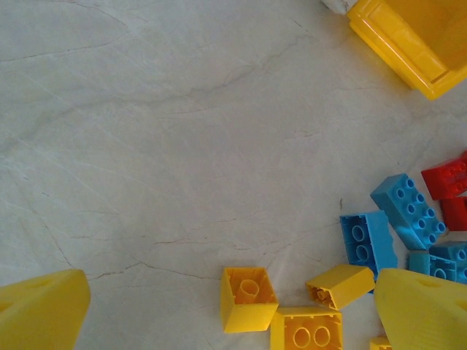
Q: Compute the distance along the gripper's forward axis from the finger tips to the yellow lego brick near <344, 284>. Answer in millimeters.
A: 80 mm
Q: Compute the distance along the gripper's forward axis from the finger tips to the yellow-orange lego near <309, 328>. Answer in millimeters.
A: 64 mm
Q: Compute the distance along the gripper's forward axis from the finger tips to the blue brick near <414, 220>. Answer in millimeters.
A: 137 mm
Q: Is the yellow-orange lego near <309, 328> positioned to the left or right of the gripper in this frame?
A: right
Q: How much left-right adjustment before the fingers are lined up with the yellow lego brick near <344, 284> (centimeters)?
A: 8.1 cm right
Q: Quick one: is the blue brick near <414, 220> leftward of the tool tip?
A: no
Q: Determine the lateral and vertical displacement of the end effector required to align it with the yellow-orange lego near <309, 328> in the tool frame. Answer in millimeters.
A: 55 mm right and 111 mm down
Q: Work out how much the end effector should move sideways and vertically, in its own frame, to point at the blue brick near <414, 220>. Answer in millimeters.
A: 161 mm right and 71 mm down
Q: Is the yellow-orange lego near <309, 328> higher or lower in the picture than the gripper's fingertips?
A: lower
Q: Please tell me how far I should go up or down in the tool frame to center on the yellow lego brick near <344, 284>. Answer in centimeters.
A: 8.5 cm down
